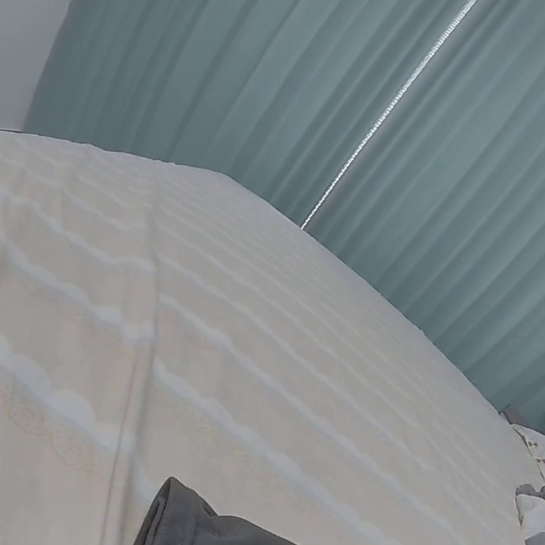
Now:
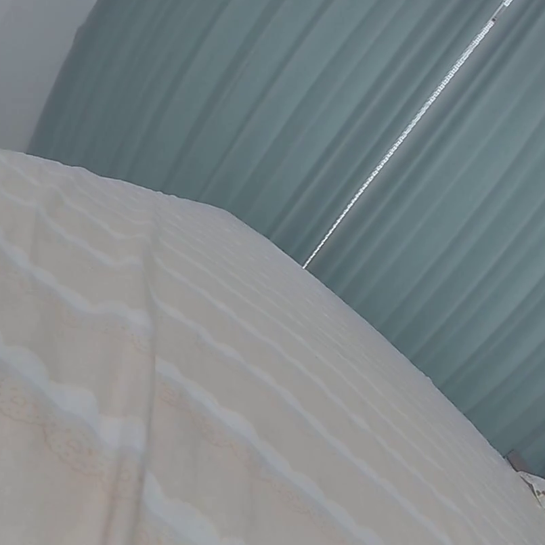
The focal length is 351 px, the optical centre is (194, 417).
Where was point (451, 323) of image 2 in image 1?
[448, 279]
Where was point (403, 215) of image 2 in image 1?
[398, 174]
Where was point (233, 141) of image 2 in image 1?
[230, 104]
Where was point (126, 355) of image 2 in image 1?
[139, 291]
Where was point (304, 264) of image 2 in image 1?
[303, 225]
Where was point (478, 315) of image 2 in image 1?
[474, 271]
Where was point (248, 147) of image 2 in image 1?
[246, 110]
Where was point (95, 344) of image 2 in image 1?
[117, 284]
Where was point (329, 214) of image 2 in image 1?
[326, 174]
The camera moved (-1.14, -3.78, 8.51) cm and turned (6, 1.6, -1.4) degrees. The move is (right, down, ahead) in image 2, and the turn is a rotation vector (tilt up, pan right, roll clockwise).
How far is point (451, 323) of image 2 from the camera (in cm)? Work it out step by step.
Match in image 1: (448, 279)
Lens distortion: too large to triangulate
Estimated depth ≈ 120.4 cm
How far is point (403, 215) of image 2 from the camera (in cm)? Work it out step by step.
Match in image 1: (398, 174)
Lens distortion: too large to triangulate
Estimated depth ≈ 111.4 cm
